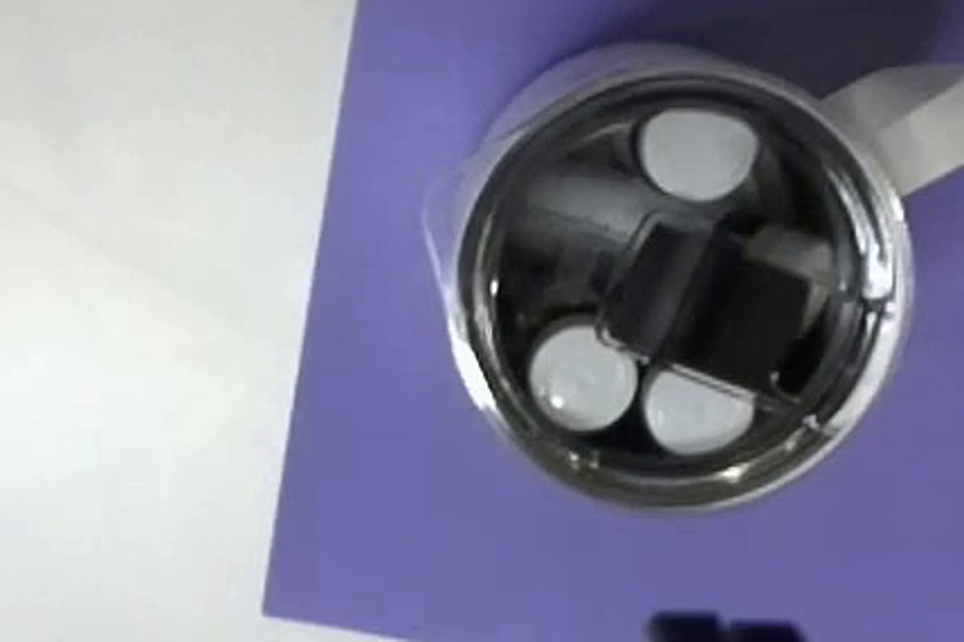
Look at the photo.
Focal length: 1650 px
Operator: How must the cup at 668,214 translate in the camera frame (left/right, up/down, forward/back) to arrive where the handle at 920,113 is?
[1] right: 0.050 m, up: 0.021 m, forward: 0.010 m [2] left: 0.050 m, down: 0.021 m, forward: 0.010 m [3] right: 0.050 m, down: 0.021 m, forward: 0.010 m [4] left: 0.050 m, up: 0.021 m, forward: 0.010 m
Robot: 1
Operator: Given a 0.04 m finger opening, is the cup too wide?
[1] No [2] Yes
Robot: 2
